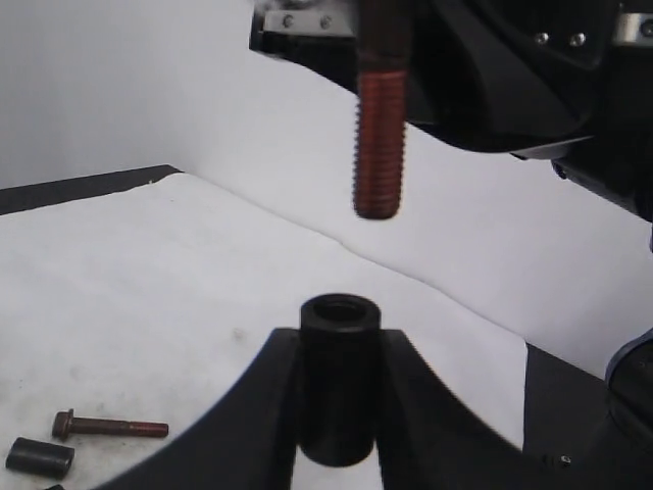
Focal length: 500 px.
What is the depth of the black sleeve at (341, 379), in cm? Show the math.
Real size ≈ 3.7 cm
Edge pixels: (341, 293), (341, 467)
Apparent size = 467 - 293 = 174 px
Depth = focal length * real size / apparent size = 500 * 3.7 / 174 = 10.6 cm
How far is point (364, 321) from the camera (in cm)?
10.4
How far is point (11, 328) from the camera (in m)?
0.420
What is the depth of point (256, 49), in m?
0.179
